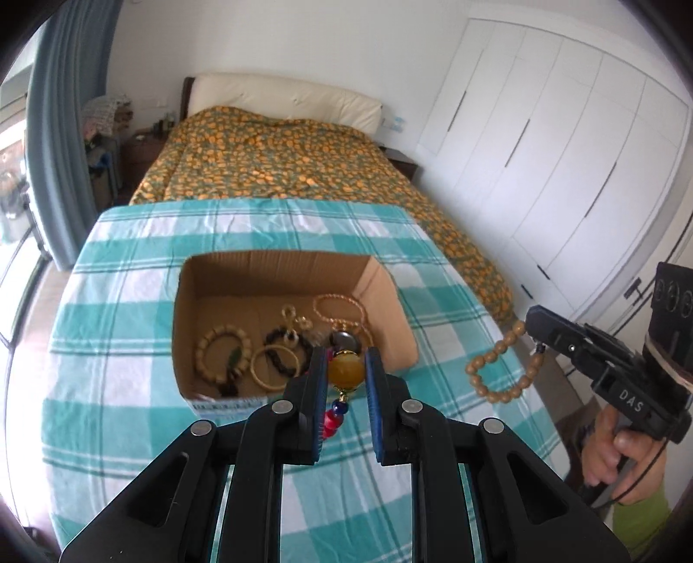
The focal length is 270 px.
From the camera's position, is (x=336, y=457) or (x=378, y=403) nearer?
(x=378, y=403)

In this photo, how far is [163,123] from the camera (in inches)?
61.52

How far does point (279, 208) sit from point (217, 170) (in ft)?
3.197

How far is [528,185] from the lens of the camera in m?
1.577

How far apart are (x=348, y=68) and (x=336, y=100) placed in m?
0.382

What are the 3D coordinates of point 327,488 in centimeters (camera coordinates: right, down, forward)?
(-2.0, 24.2, 25.4)

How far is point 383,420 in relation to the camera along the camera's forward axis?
0.245 ft

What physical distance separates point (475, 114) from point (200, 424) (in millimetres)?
2736

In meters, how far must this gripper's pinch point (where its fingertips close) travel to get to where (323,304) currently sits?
0.321

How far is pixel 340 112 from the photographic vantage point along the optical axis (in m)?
1.974

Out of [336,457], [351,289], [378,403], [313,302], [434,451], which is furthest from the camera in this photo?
[351,289]

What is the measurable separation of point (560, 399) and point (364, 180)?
207.2cm

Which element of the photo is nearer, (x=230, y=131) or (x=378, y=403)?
(x=378, y=403)

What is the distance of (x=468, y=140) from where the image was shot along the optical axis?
2.016 metres

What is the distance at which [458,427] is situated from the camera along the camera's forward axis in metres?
0.072

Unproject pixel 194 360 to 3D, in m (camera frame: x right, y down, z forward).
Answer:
(-0.195, 0.096, 0.302)

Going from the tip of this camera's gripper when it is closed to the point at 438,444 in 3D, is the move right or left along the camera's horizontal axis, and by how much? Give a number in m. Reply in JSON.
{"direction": "right", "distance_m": 0.027}

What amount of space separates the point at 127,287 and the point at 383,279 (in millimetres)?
437

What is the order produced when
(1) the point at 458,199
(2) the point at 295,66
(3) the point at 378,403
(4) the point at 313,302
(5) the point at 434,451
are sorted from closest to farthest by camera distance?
1. (5) the point at 434,451
2. (3) the point at 378,403
3. (4) the point at 313,302
4. (2) the point at 295,66
5. (1) the point at 458,199

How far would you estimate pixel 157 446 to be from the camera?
219 millimetres

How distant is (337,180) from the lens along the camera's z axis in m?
1.546

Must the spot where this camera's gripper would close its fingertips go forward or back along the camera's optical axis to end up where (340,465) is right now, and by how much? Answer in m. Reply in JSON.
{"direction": "forward", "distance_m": 0.149}

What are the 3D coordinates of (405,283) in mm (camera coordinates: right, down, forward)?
(131, -8, 560)

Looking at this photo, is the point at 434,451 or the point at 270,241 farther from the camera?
the point at 270,241

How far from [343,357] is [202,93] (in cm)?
230.2

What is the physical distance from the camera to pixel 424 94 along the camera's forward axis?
2.184 m

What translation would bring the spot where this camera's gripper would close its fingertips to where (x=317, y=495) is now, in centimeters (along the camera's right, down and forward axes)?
(-3.1, 21.2, 11.4)
